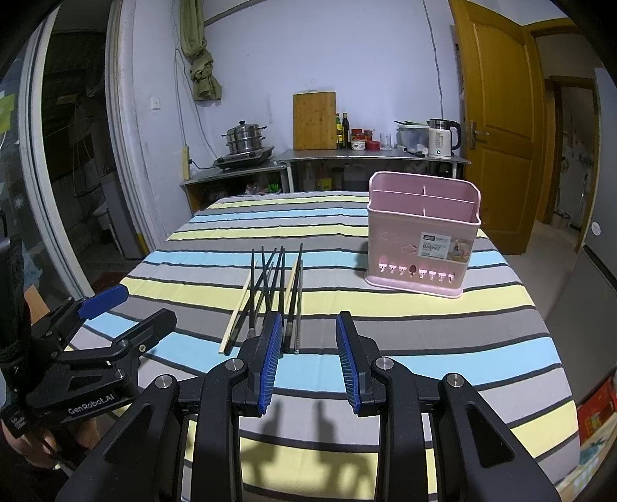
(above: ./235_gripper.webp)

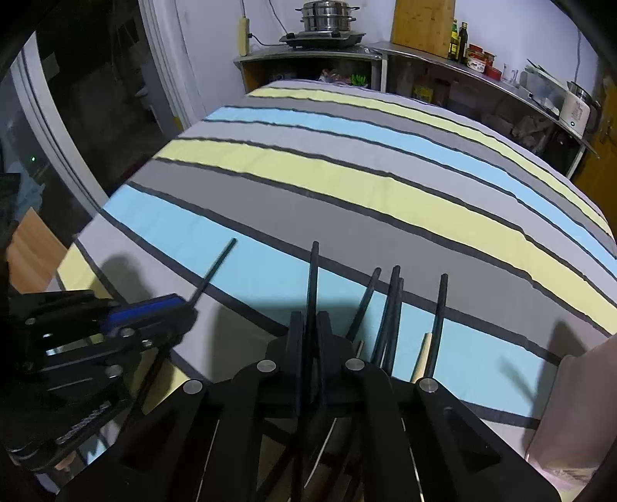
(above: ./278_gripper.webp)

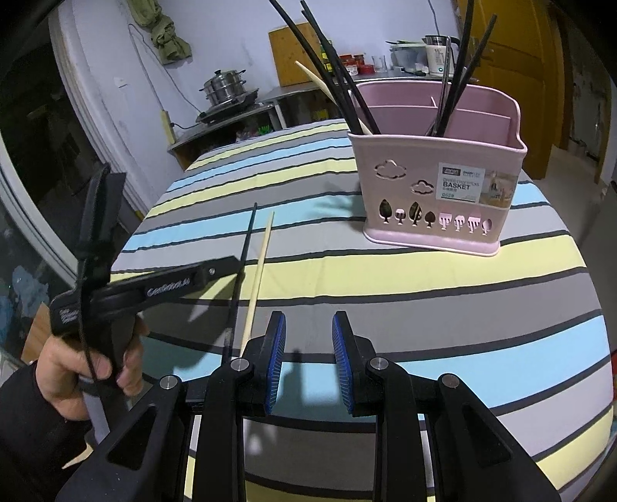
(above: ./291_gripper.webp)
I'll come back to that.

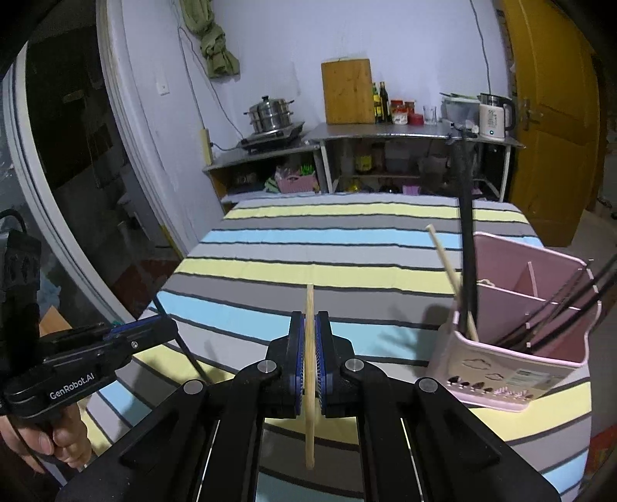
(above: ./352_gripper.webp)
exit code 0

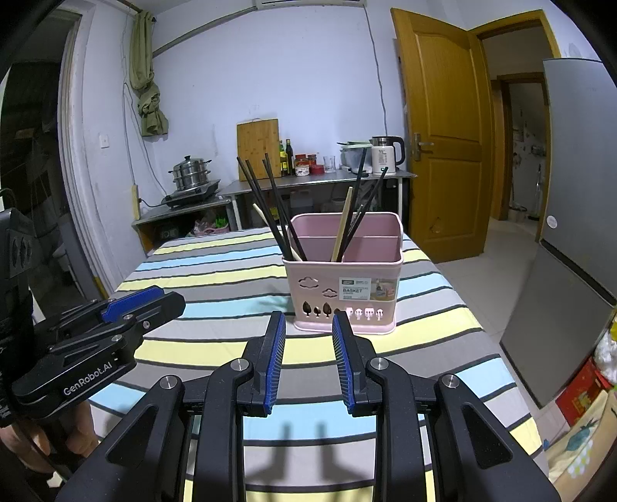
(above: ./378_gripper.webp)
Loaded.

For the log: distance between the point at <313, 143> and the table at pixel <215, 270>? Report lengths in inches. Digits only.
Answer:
55.1
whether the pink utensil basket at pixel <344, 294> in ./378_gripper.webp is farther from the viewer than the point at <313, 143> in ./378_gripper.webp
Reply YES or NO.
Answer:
NO
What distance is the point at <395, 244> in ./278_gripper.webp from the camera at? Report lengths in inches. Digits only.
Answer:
6.0
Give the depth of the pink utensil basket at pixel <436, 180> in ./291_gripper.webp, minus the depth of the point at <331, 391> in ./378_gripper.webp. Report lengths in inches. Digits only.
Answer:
-3.0
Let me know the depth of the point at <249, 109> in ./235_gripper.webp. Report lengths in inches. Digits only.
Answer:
60.0
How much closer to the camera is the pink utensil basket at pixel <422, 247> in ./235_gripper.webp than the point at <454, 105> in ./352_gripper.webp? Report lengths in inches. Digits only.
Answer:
26.1
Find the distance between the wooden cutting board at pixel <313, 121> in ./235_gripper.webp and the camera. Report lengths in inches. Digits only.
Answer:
58.1
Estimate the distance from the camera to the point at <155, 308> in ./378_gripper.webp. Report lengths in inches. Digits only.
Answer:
5.3
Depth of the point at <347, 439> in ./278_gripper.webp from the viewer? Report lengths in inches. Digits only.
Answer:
3.7
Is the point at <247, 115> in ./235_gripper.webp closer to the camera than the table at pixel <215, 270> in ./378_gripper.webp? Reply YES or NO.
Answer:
NO
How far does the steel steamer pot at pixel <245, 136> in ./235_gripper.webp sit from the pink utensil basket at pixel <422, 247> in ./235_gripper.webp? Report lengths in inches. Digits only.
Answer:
56.4
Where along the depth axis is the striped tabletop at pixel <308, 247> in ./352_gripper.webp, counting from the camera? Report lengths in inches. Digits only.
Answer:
16.9
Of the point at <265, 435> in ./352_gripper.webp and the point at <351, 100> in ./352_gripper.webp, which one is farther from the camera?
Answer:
point at <351, 100> in ./352_gripper.webp
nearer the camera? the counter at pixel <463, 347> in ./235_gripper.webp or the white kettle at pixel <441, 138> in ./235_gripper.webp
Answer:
counter
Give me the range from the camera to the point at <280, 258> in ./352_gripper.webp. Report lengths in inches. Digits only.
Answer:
16.6
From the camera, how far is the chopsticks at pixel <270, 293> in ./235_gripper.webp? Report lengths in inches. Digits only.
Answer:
13.0
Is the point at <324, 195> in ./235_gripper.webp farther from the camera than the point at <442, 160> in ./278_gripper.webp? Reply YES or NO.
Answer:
YES
